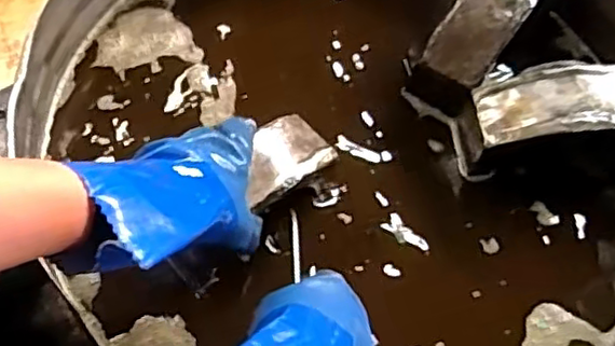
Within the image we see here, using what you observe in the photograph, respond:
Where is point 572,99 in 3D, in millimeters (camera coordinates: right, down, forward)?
(213, -58, 614)

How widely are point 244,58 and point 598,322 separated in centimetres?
39.4

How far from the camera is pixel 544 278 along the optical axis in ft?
2.038

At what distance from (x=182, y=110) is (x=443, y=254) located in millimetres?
277

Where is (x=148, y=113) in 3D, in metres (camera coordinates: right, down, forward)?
(-0.157, -0.058, 0.654)

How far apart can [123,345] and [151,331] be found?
0.086 feet

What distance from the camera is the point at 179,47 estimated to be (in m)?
0.678

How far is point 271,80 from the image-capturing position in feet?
2.223

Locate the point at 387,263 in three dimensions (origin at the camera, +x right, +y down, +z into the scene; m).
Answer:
(0.067, 0.081, 0.613)

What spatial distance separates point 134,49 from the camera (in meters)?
0.670

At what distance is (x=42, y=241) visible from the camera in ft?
1.236

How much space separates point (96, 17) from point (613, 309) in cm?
54.1

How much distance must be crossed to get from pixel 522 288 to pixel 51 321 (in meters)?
0.544

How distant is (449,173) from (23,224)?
0.417 m

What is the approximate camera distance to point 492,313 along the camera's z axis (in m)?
0.603

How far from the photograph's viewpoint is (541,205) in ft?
2.125

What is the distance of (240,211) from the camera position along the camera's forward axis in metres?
0.490

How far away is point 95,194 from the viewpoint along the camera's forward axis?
1.291ft
